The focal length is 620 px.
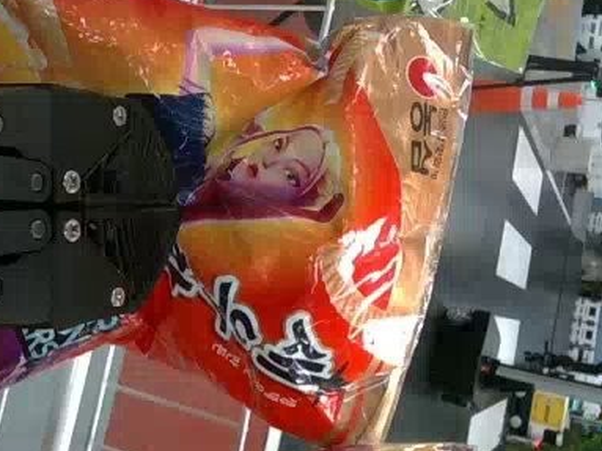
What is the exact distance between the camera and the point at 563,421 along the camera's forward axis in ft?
18.829

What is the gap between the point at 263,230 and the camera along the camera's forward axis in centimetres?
16.0

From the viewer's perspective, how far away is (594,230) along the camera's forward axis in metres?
6.575

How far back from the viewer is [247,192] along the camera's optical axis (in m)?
0.164

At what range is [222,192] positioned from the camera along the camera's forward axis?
0.549 feet

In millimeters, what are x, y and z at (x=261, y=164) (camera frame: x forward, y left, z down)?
(166, 10, -16)

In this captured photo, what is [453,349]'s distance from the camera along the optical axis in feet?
12.972

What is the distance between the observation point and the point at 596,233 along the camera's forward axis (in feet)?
21.542

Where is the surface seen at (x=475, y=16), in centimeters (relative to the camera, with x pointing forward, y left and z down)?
(26.0, -7.6, -9.2)

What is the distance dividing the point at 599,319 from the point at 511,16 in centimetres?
697.9

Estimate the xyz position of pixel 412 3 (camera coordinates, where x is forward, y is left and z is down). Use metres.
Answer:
(0.255, -0.047, -0.094)

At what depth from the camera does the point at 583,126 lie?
18.745 ft

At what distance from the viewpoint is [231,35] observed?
17.4cm
